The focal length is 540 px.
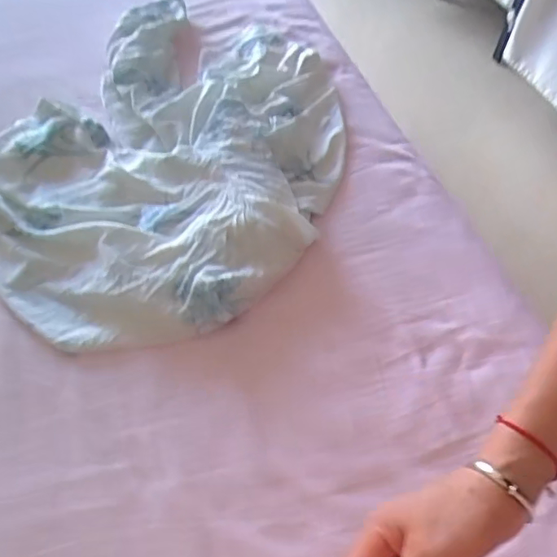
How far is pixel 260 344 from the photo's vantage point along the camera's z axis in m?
0.55

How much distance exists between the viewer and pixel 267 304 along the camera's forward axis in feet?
1.87

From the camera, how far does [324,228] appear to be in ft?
2.09

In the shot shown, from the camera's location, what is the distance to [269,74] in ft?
2.51

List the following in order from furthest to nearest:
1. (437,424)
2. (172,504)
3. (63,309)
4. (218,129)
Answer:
1. (218,129)
2. (63,309)
3. (437,424)
4. (172,504)

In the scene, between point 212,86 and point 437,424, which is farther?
point 212,86

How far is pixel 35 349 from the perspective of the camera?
544mm

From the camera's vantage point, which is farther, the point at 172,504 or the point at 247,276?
the point at 247,276

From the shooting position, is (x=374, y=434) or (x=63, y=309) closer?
(x=374, y=434)

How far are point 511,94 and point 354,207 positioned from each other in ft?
3.47

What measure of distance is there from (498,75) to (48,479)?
1497 mm

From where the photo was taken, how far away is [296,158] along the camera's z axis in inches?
26.76

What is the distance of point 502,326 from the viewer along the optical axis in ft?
1.91

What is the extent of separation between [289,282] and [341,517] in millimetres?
242

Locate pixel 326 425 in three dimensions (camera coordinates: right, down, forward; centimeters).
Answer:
(4.6, 14.2, 51.7)

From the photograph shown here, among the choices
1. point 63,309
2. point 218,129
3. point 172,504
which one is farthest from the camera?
point 218,129

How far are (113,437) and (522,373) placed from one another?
16.17 inches

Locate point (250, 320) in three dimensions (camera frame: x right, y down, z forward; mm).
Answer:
(-29, 44, 562)

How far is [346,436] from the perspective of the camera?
0.51 metres

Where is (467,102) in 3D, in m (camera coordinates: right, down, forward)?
(0.511, -0.476, 1.496)

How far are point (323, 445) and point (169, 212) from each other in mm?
305

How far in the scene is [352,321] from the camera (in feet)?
1.90

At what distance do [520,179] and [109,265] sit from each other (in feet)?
3.93
